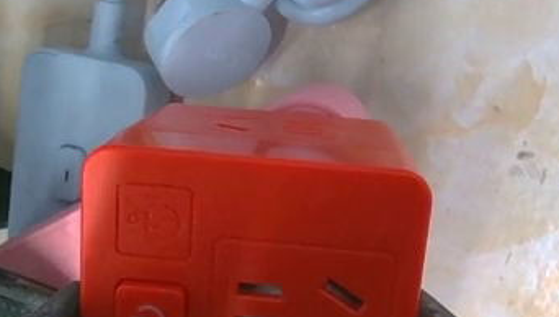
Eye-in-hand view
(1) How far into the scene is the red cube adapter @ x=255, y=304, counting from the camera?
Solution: It's roughly 11.8 cm from the lens.
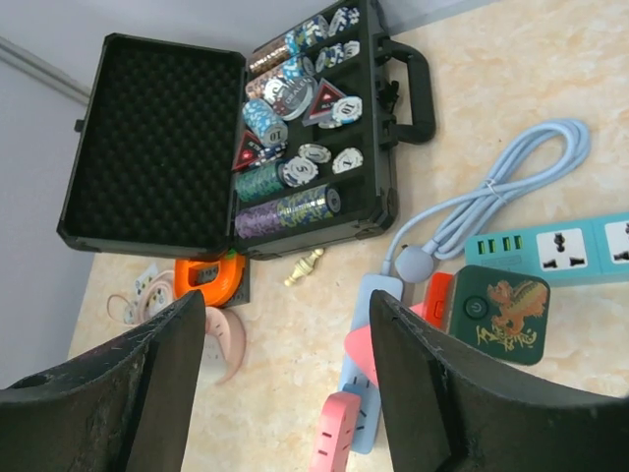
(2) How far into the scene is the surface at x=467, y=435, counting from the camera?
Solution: It's roughly 6.7 cm from the lens.
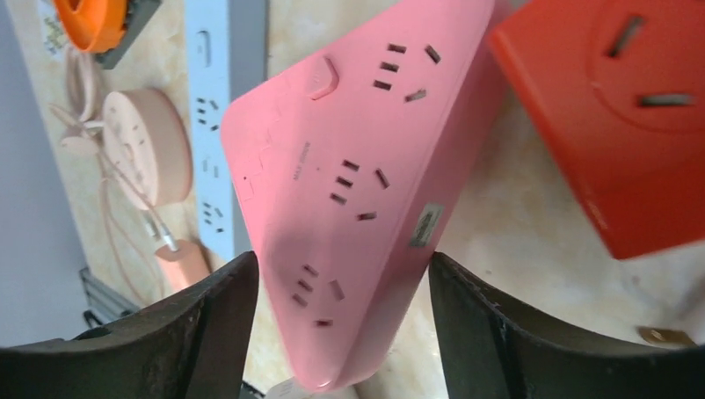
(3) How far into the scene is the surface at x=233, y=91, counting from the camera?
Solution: It's roughly 20.9 cm from the lens.
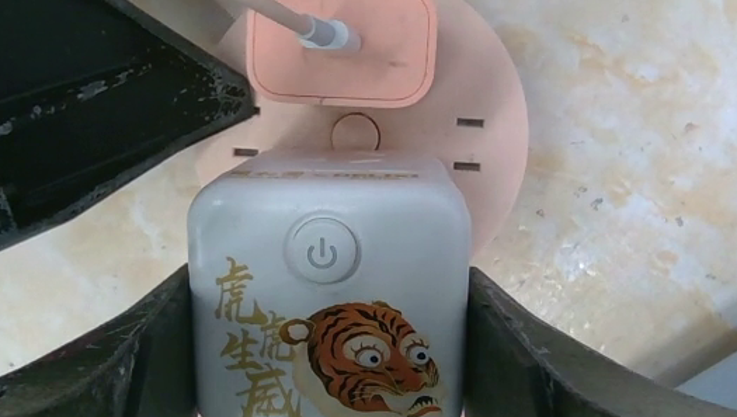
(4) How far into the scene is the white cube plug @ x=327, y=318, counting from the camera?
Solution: It's roughly 11.7 cm from the lens.
